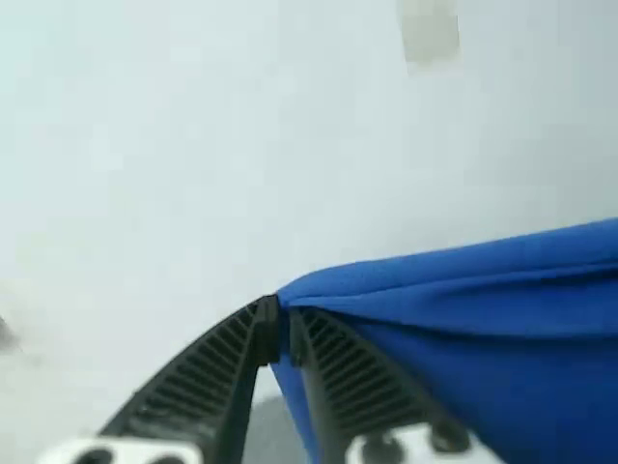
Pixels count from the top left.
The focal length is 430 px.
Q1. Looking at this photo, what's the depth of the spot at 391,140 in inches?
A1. Approximately 19.1 in

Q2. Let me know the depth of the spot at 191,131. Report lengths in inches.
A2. Approximately 17.7 in

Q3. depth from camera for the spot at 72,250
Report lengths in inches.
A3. Approximately 18.7 in

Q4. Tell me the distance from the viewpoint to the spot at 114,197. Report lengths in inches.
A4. Approximately 18.2 in

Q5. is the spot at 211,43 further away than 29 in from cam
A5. No

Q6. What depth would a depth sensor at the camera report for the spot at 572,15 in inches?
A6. Approximately 18.3 in

